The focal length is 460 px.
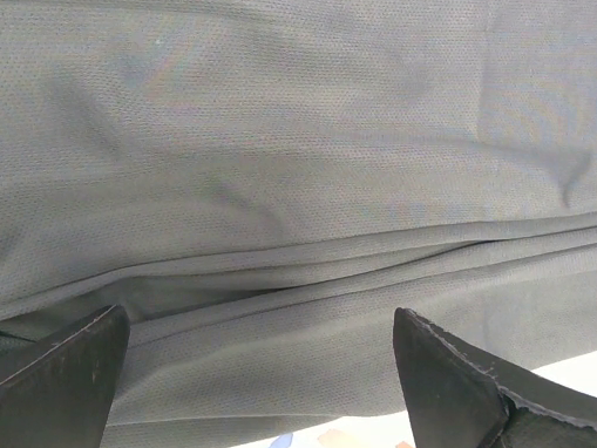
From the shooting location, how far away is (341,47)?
0.181 metres

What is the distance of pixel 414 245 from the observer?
0.209 meters

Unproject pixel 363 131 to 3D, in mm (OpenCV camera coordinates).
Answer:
(26, -38, 190)

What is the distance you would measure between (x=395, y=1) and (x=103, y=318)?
15.9 centimetres

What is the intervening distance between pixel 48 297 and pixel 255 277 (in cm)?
7.7

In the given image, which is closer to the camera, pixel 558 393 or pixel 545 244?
pixel 558 393

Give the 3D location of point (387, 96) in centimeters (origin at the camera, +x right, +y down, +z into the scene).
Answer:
(3.7, -5.2, 19.1)

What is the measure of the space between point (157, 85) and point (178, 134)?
0.018 metres

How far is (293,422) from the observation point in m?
0.205

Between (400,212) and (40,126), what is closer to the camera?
(40,126)

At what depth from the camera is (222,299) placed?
183 millimetres

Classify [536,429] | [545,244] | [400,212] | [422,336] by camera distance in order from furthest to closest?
1. [545,244]
2. [400,212]
3. [422,336]
4. [536,429]

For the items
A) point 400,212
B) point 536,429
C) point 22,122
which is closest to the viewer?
point 536,429

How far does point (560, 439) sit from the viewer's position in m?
0.062

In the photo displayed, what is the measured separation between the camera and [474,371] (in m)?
0.092

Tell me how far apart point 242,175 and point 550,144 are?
154 mm

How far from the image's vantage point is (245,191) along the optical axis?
17.8cm

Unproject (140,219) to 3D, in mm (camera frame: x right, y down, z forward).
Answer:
(-58, -1, 166)

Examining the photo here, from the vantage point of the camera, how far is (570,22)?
0.216 metres

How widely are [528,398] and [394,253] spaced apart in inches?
5.14

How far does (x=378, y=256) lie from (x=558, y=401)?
129mm

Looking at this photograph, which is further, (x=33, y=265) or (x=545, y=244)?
(x=545, y=244)

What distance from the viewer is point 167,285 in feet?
0.570
